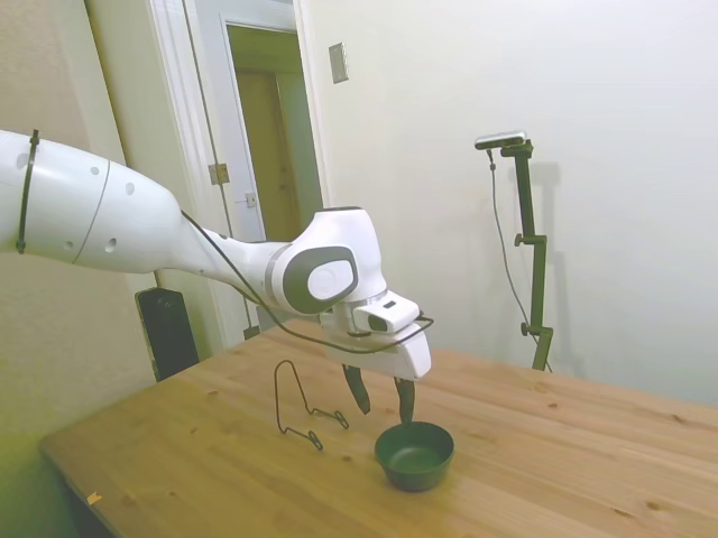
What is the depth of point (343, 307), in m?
0.632
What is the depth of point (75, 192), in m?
0.389
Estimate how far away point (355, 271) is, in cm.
59.0
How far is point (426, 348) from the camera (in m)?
0.625
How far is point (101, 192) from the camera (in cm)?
41.7
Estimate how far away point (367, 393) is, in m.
0.742
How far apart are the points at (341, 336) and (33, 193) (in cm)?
44.7
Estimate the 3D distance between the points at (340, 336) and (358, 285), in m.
0.126
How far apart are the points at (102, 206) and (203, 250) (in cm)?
18.6
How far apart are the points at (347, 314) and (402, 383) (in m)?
0.133
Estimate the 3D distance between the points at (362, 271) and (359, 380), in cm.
21.2
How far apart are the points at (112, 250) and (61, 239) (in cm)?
4.1
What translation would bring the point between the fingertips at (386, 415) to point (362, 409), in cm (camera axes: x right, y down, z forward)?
-3.8, -0.3, 1.9
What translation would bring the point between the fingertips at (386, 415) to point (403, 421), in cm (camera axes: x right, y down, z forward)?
2.3, -0.3, -3.9
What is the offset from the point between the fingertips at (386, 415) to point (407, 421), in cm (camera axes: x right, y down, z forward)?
3.0, -0.2, -3.8
